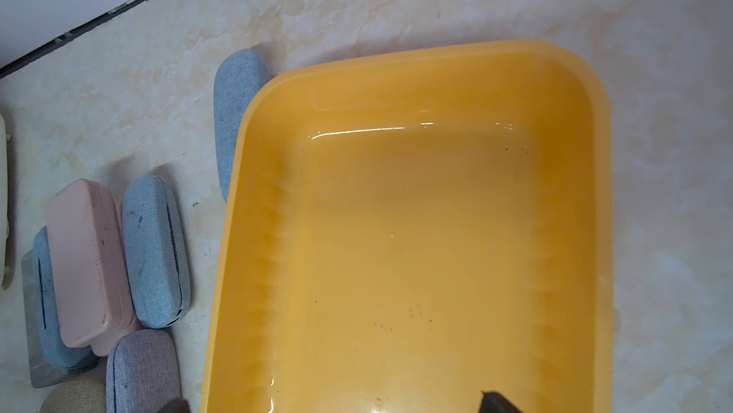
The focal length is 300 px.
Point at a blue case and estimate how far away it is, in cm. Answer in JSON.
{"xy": [155, 249], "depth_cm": 31.3}
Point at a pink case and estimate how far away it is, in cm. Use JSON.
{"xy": [95, 310], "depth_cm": 29.9}
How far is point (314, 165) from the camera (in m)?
0.30
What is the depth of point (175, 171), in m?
0.37
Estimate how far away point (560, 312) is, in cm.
19.8
